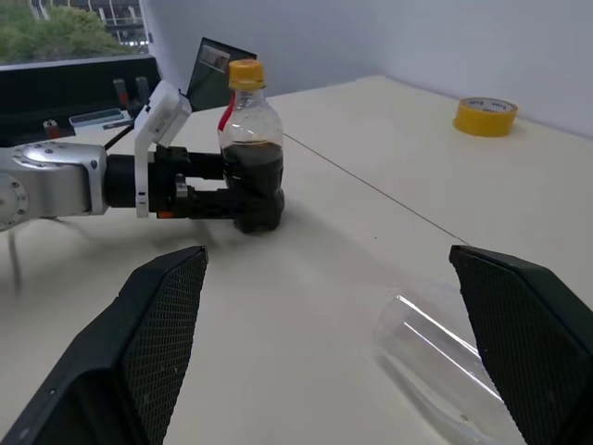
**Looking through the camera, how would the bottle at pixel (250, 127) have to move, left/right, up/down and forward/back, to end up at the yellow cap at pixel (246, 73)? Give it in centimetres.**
left 0.2 centimeters, up 4.2 centimeters and back 1.5 centimeters

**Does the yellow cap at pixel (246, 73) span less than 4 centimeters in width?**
yep

